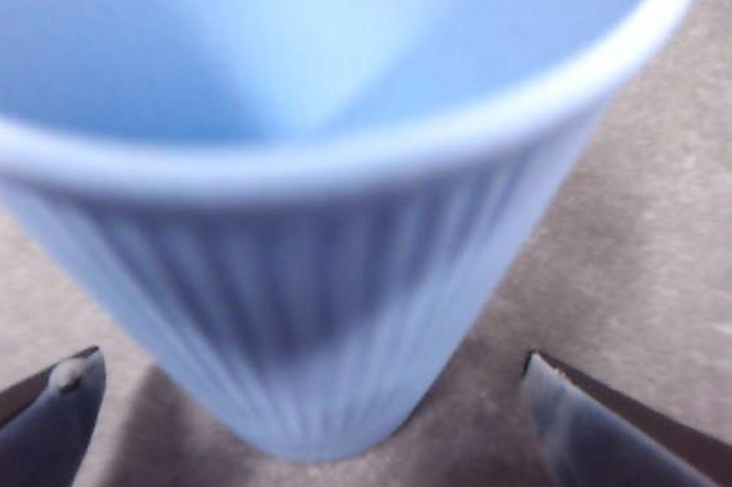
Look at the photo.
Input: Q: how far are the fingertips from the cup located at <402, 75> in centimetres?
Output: 6.5
